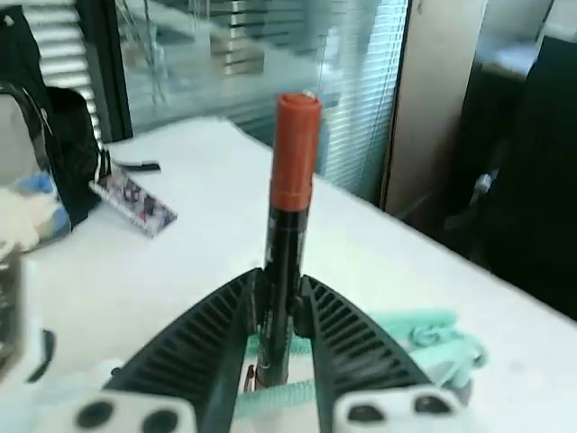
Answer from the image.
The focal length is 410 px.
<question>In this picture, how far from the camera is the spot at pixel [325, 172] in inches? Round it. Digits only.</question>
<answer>42</answer>
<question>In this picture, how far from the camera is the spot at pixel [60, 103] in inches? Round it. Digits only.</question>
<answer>18</answer>
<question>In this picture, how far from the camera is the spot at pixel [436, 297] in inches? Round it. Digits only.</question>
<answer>18</answer>
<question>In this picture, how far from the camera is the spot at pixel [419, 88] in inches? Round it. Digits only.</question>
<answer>42</answer>
